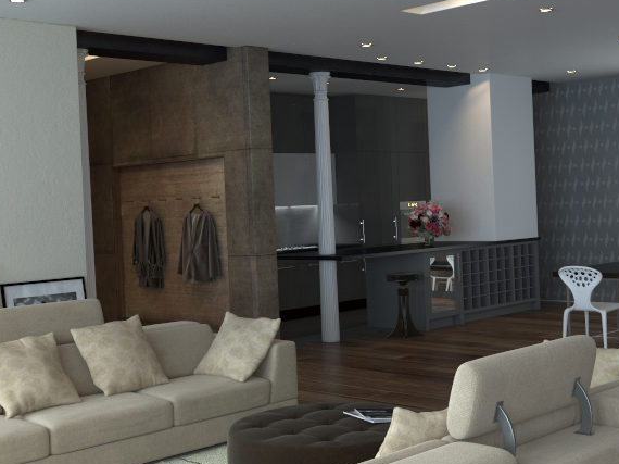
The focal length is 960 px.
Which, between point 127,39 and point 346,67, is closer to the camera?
point 127,39

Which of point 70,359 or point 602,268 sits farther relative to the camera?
point 602,268

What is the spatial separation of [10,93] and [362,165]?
6729 mm

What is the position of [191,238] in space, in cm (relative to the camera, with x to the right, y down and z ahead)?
(-118, 6, 971)

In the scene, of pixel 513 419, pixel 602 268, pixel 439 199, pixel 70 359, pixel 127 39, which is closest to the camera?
pixel 513 419

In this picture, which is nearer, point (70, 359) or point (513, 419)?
point (513, 419)

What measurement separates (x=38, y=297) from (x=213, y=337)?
1.65 meters

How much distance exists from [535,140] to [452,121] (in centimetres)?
184

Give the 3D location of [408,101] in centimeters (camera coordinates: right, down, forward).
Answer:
(146, -192, 1410)

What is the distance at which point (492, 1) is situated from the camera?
291 inches

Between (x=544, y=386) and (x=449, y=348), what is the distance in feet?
20.3

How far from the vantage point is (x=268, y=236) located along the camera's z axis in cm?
916

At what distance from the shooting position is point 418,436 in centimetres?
326

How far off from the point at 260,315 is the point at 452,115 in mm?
4410

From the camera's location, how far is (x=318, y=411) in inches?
207

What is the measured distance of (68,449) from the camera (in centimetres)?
523

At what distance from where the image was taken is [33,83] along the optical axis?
7.50 meters

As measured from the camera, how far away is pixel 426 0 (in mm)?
7258

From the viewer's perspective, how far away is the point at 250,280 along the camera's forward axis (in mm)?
9119

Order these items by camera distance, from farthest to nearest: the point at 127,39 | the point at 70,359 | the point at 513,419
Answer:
the point at 127,39
the point at 70,359
the point at 513,419

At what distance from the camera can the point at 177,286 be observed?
10.1m

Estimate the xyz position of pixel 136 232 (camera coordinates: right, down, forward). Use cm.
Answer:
(-188, 0, 1051)

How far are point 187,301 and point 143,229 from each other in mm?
989
